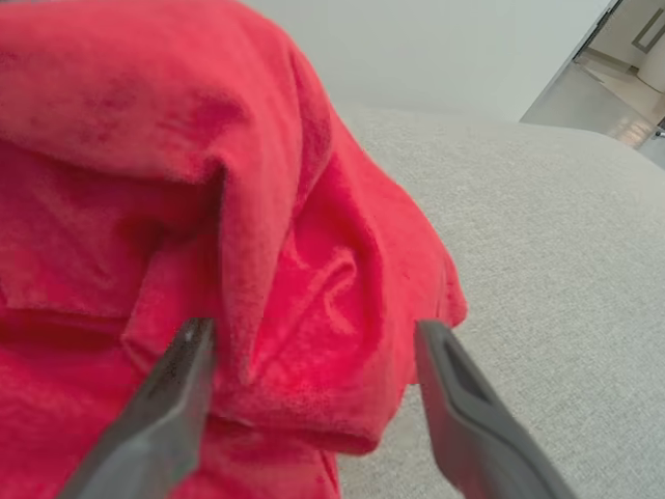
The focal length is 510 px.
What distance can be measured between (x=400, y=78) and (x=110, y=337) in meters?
0.800

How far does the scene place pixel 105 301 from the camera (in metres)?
0.110

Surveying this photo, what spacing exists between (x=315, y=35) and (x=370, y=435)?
0.667 m

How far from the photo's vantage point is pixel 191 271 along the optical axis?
0.109 m

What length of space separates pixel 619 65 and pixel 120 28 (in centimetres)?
521.8

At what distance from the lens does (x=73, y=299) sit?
10.9 centimetres

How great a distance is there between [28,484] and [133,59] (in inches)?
3.75

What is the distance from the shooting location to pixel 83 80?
87 mm

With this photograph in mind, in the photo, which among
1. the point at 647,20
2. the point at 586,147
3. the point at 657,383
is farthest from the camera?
the point at 647,20

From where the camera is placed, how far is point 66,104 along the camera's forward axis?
87 millimetres

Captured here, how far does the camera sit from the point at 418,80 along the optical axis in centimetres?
87.0

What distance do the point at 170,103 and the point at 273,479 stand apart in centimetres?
9.3

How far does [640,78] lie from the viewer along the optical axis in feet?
14.070

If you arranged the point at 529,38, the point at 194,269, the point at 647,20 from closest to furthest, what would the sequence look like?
the point at 194,269 < the point at 529,38 < the point at 647,20

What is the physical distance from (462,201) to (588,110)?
3.342 meters

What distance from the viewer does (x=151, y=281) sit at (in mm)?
107

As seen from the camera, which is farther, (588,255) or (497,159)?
(497,159)

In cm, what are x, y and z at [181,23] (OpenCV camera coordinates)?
(-2.9, -4.3, 9.8)

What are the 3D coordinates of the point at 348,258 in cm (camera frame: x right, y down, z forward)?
(0.4, 0.3, 13.1)

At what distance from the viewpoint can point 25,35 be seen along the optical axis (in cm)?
8.6

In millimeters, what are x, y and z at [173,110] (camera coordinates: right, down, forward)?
(-27, -24, 88)

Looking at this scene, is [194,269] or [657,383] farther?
[657,383]

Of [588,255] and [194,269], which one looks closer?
[194,269]
